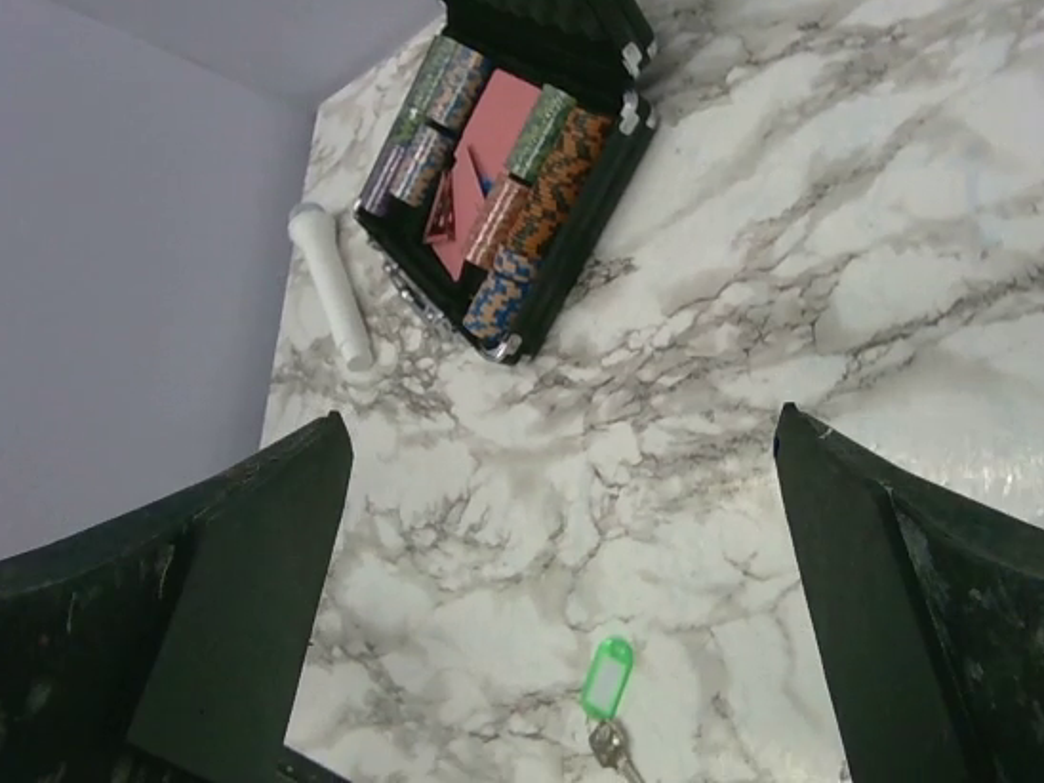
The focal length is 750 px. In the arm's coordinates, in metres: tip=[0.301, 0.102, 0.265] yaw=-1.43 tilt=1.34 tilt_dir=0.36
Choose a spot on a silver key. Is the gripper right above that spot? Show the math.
Silver key: pixel (610, 743)
Going straight down, the gripper lands at: (980, 531)
Error right in the picture ≈ -0.220 m
Error up in the picture ≈ -0.097 m
Picture right, in the arm's axes = (cos(yaw), sin(yaw)) = (cos(-1.43), sin(-1.43)) = (0.140, -0.990)
Picture up, in the arm's axes = (-sin(yaw), cos(yaw)) = (0.990, 0.140)
Move = error right × picture right + error up × picture up = -0.220 × (0.140, -0.990) + (-0.097) × (0.990, 0.140) = (-0.127, 0.204) m
Goal = tip + move = (0.301, 0.102) + (-0.127, 0.204) = (0.174, 0.306) m
Distance to move = √((-0.127)² + 0.204²) = 0.240 m
Lined up (within 0.02 m)? 0.240 ≥ 0.02, so no
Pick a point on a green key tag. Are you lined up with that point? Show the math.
Green key tag: pixel (610, 669)
Going straight down, the gripper lands at: (980, 531)
Error right in the picture ≈ -0.217 m
Error up in the picture ≈ -0.058 m
Picture right, in the arm's axes = (cos(yaw), sin(yaw)) = (cos(-1.43), sin(-1.43)) = (0.140, -0.990)
Picture up, in the arm's axes = (-sin(yaw), cos(yaw)) = (0.990, 0.140)
Move = error right × picture right + error up × picture up = -0.217 × (0.140, -0.990) + (-0.058) × (0.990, 0.140) = (-0.088, 0.207) m
Goal = tip + move = (0.301, 0.102) + (-0.088, 0.207) = (0.213, 0.309) m
Distance to move = √((-0.088)² + 0.207²) = 0.225 m
Lined up (within 0.02 m)? 0.225 ≥ 0.02, so no
